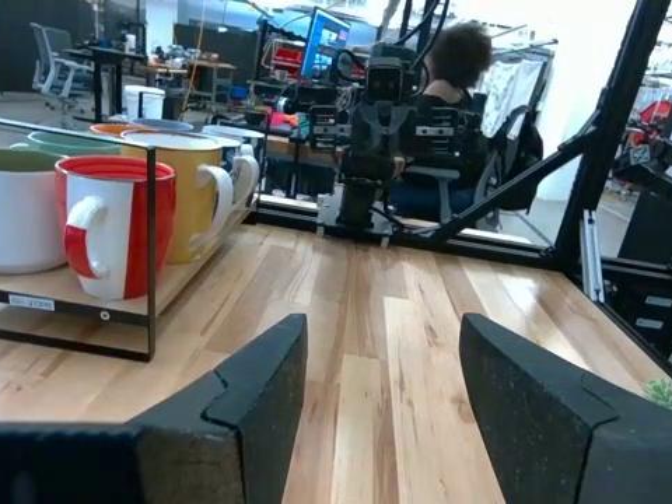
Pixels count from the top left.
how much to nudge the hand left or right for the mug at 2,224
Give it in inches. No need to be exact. Left: 11 inches.
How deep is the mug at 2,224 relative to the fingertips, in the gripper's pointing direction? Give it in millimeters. 248 millimeters.
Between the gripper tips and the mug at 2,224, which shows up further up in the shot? The mug at 2,224.
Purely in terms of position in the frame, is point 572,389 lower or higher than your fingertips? Lower.
